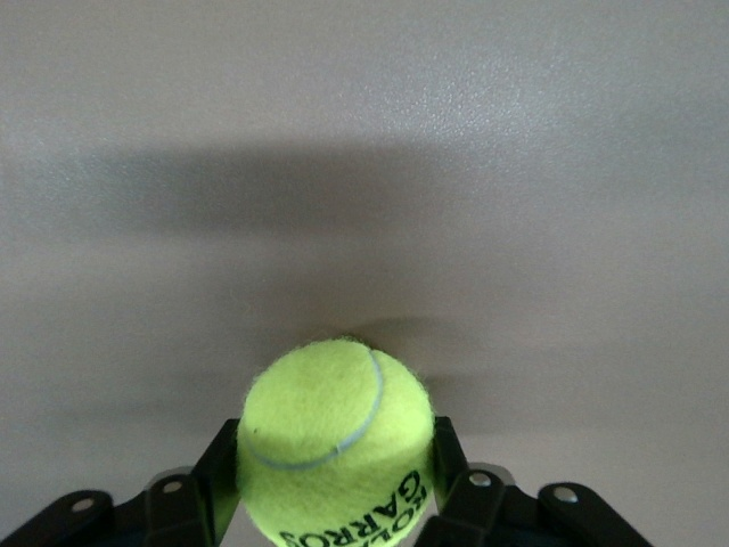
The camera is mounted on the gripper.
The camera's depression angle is 75 degrees.
